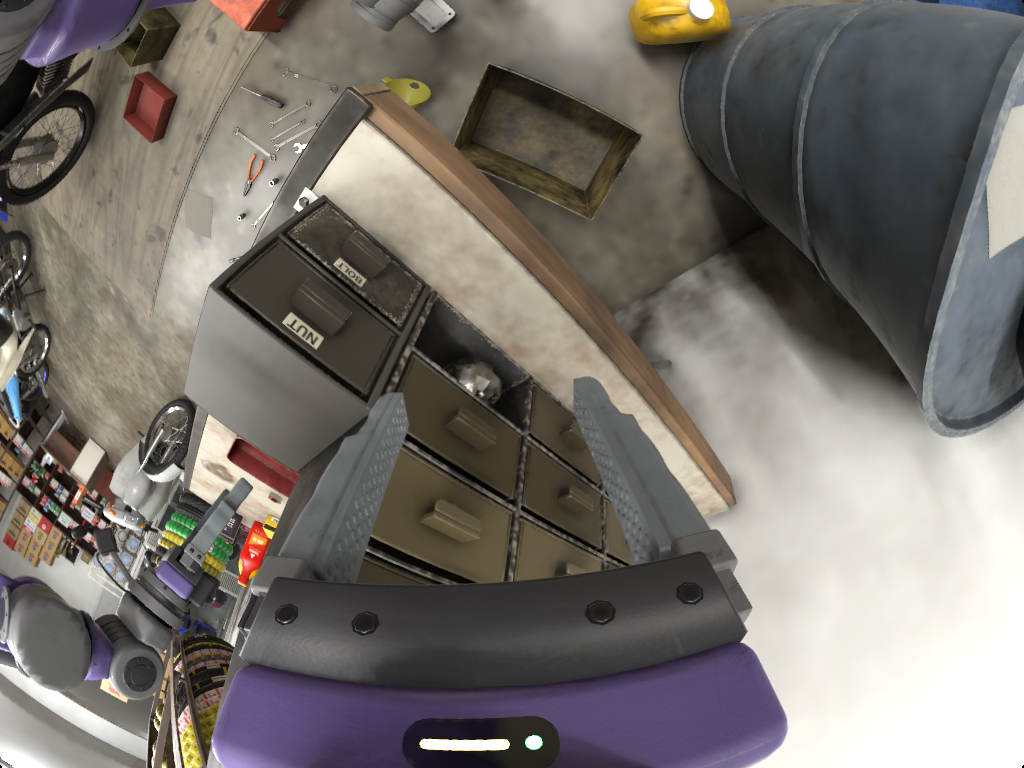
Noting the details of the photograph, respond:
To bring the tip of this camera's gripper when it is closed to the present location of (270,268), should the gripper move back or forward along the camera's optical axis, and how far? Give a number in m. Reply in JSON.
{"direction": "forward", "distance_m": 0.057}

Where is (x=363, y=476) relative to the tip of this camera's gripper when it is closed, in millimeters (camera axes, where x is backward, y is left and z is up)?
(61, 34, -20)

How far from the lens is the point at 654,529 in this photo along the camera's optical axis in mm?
79

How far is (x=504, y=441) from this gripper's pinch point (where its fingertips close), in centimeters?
18.1

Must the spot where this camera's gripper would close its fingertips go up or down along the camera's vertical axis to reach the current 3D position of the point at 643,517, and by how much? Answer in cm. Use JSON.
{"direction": "down", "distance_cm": 2.4}

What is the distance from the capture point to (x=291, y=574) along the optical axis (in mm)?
66

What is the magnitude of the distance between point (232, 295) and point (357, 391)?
11.8 centimetres

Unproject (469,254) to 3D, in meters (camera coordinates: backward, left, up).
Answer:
(-0.332, 0.038, 0.117)

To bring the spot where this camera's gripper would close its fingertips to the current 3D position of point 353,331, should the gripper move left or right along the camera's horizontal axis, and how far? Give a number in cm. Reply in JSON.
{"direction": "left", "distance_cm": 10.6}

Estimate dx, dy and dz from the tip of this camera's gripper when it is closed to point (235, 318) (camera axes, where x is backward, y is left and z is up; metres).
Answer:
(-0.032, 0.167, 0.050)

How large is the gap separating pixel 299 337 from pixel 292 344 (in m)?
0.11

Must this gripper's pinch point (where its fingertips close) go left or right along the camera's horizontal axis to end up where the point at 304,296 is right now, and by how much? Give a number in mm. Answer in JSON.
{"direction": "left", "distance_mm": 126}

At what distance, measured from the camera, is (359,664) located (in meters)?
0.04

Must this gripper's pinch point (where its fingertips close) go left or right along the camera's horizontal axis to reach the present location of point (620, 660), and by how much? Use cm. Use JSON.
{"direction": "right", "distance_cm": 2.5}

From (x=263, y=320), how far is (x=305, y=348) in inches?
4.62

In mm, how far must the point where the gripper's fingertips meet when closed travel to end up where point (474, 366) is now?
223

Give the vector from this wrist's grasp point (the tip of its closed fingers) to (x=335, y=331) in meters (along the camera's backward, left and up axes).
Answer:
(-0.075, 0.111, 0.044)

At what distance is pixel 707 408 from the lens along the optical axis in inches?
31.33

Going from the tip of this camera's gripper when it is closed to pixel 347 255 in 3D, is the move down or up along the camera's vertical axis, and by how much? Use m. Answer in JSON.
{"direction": "up", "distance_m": 0.114}

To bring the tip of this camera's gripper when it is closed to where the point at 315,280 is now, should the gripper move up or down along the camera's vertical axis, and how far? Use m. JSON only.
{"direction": "up", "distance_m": 0.085}
